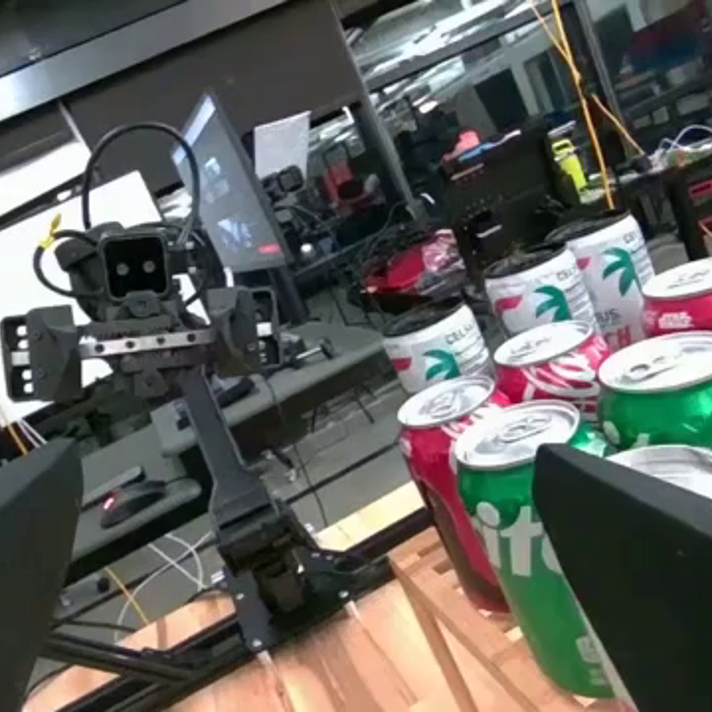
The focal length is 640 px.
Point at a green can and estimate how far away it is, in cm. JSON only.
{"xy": [495, 447], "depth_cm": 27.6}
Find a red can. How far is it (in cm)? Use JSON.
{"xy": [442, 408], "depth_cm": 34.0}
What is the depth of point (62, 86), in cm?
327.0
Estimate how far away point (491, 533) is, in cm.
27.2
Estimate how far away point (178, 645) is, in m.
0.746
